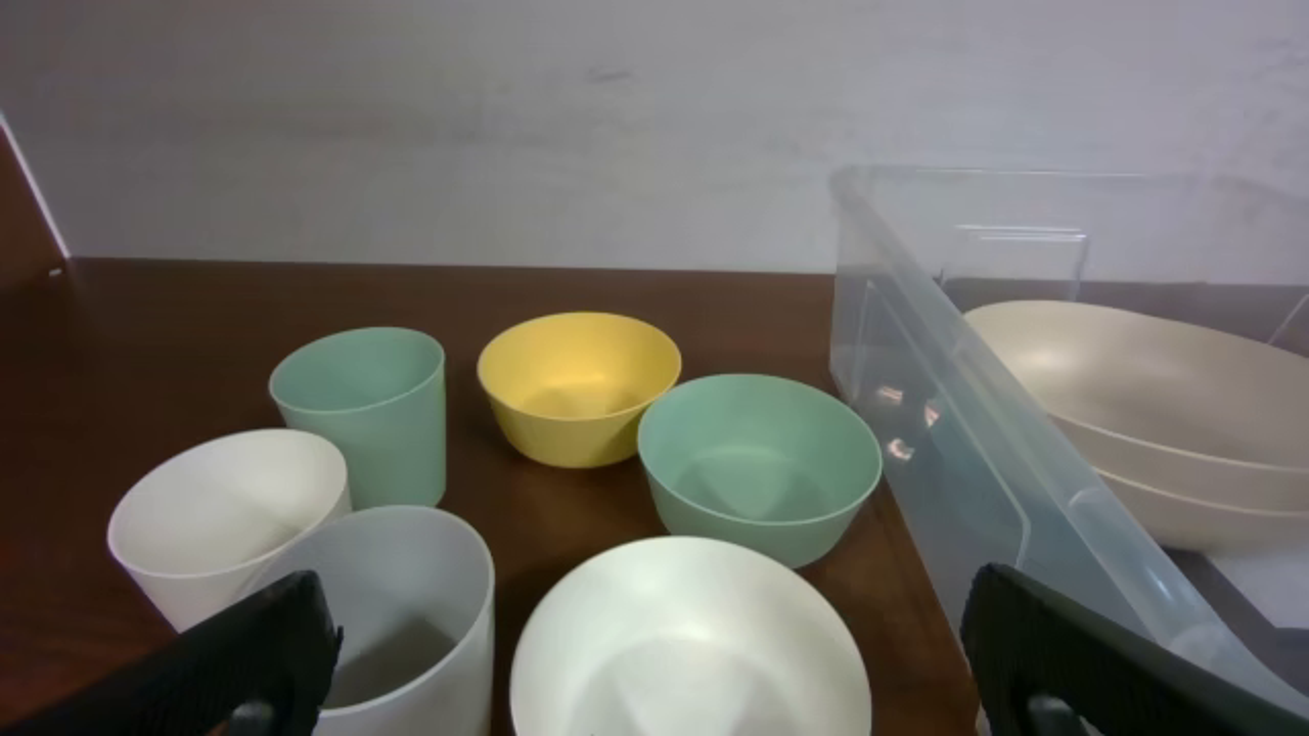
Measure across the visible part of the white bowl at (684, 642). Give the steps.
Physical size ≈ 11.7 cm
Opposite edges: (522, 636), (849, 636)
Size in the image = 849 − 522 = 327 px
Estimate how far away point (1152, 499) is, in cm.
28.8
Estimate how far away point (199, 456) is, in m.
0.272
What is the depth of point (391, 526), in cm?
24.1
